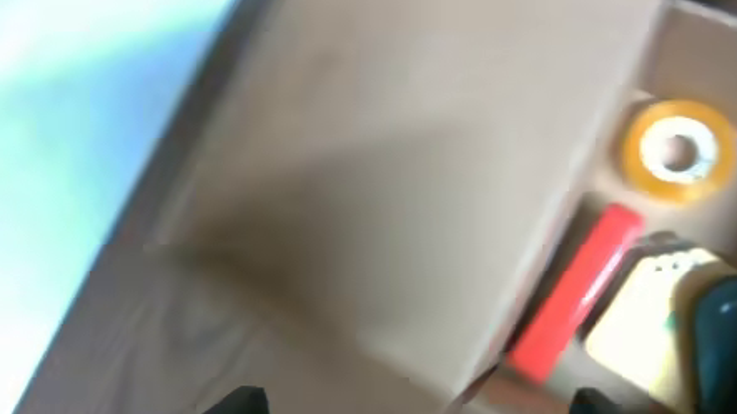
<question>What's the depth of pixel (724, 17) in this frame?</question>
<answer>20.7 centimeters</answer>
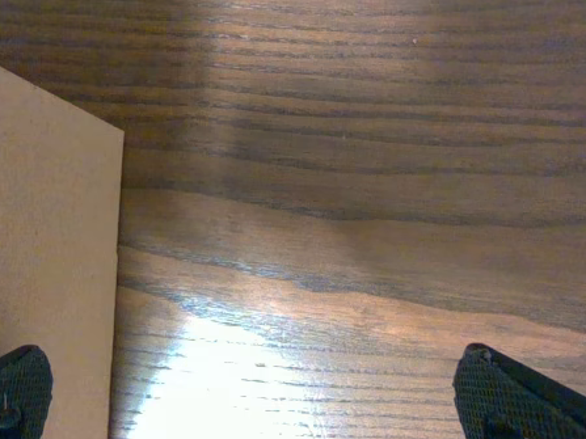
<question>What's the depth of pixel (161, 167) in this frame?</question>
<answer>15.2 centimeters</answer>
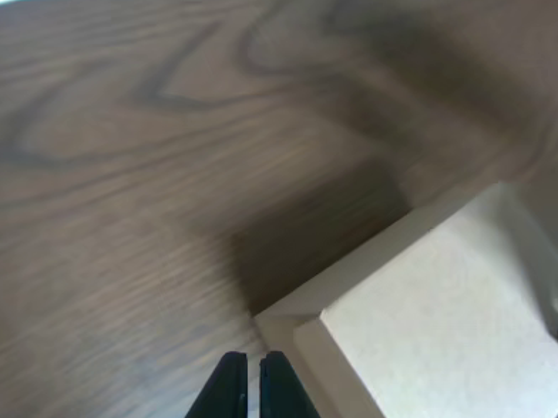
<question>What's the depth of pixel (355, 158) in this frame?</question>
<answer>42.6 centimeters</answer>
